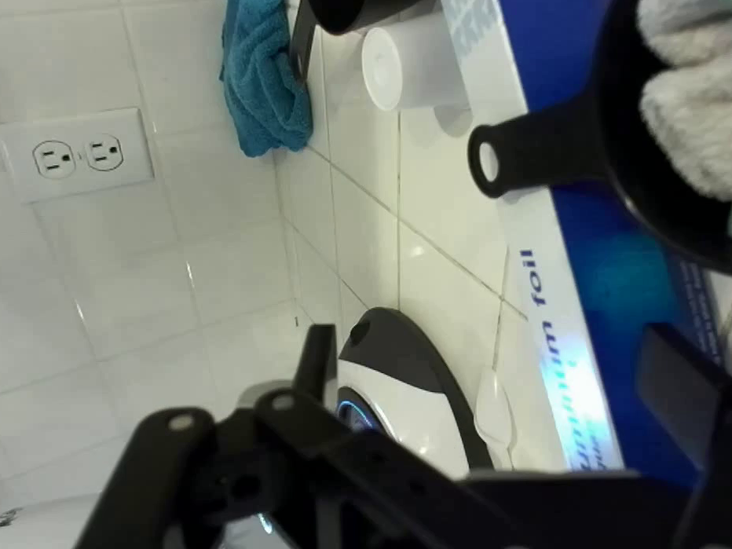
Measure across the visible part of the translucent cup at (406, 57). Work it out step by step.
True size ≈ 3.9 cm
Edge pixels: (397, 22), (420, 107)
Size in pixels = √((420 − 397)² + (107 − 22)²) = 88 px
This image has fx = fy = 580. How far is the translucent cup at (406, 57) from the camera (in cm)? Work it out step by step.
Distance = focal length × true size / size in pixels = 580 × 3.9 / 88 = 25.7 cm
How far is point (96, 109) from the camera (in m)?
0.516
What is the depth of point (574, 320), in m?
0.188
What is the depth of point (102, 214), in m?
0.560
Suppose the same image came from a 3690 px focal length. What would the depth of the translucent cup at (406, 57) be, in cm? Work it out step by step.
Distance = focal length × true size / size in pixels = 3690 × 3.9 / 88 = 163.5 cm
